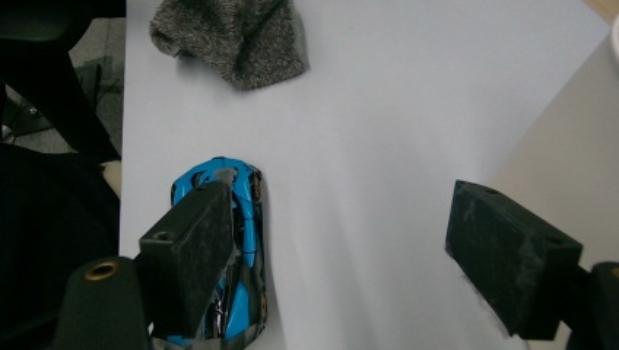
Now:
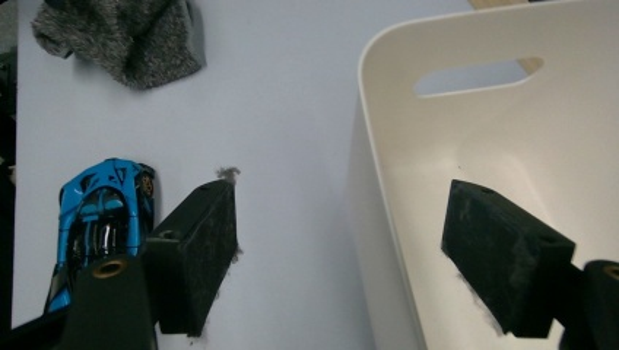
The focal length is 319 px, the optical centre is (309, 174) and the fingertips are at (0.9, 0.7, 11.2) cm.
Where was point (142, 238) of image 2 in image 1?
[258, 243]
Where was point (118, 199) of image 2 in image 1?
[231, 199]
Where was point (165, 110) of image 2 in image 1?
[270, 111]
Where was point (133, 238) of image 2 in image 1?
[249, 243]
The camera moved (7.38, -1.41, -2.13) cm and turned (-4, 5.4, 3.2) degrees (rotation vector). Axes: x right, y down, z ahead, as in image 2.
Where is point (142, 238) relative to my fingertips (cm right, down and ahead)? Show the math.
Same point in image 1: (258, 243)
Lens distortion: small
With the camera's turn undone = (258, 243) rotated by (4, -5.4, -3.2) degrees = (231, 225)
Disparity in x = 231 - 142 = 89 px
Pixels from centre = 231 - 309 = -78 px
Depth = (focal length * move right - pixels from centre * move ahead) / disparity = (319 * 7.38 - (-78) * (-2.13)) / 89 = (2354.22 - 166.14) / 89 = 2188.08 / 89 = 24.6 cm
Right of the camera = (x - centre x) * depth / focal length = (142 - 309) * 24.6 / 319 = -12.9 cm
Down from the camera = (y - centre y) * depth / focal length = (238 - 174) * 24.6 / 319 = 4.9 cm
From the fingertips = (right, down, depth) - fingertips = (-12.9, 4.9, 24.6) - (0.9, 0.7, 11.2) = (-13.8, 4.2, 13.4) cm
If I closed now, would that point be between the fingertips? no
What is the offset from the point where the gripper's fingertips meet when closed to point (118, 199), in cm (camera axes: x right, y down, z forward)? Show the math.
Same point in image 1: (231, 199)
Lens distortion: small
With the camera's turn undone = (231, 199) rotated by (4, -5.4, -3.2) degrees = (200, 182)
Disparity in x = 200 - 118 = 82 px
Pixels from centre = 200 - 309 = -109 px
Depth = (focal length * move right - pixels from centre * move ahead) / disparity = (319 * 7.38 - (-109) * (-2.13)) / 82 = (2354.22 - 232.17) / 82 = 2122.05 / 82 = 25.9 cm
Right of the camera = (x - centre x) * depth / focal length = (118 - 309) * 25.9 / 319 = -15.5 cm
Down from the camera = (y - centre y) * depth / focal length = (199 - 174) * 25.9 / 319 = 2.0 cm
From the fingertips = (right, down, depth) - fingertips = (-15.5, 2.0, 25.9) - (0.9, 0.7, 11.2) = (-16.4, 1.3, 14.7) cm
If I closed now, would that point be between the fingertips? no
